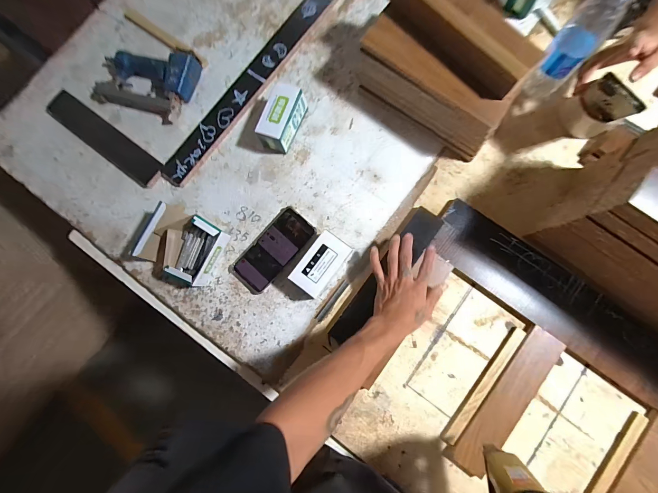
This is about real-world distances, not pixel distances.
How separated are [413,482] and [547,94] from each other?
764 millimetres

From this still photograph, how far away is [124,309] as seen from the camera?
1.189m

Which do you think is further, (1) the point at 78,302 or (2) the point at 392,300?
(1) the point at 78,302

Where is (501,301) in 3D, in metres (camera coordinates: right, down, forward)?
(0.312, 0.099, 0.537)

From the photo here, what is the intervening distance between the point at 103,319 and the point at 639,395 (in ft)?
4.973

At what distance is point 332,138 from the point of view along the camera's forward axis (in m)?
0.610

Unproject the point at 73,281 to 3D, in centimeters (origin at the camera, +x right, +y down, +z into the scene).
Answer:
(-84.5, 11.6, 98.6)

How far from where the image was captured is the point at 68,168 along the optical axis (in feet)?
2.095

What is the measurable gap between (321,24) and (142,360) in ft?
4.817

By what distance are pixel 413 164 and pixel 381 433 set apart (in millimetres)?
501

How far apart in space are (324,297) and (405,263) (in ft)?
0.542

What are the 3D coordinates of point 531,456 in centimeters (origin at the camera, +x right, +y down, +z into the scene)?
(34.7, 36.1, 51.1)

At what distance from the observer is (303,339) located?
0.557 meters

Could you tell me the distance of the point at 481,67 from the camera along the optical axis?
50.3 centimetres

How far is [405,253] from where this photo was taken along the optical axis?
506mm

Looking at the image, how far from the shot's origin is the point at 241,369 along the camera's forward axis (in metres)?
0.563

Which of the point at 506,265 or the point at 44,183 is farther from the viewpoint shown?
the point at 44,183

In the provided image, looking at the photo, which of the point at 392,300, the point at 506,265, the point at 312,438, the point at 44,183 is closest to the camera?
the point at 312,438

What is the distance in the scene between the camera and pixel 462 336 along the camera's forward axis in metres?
0.542

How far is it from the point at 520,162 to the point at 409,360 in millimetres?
440

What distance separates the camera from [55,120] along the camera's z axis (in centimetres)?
66.1

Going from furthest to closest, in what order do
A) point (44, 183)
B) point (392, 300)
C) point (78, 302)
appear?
1. point (78, 302)
2. point (44, 183)
3. point (392, 300)

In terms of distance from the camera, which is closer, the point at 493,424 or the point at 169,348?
the point at 493,424
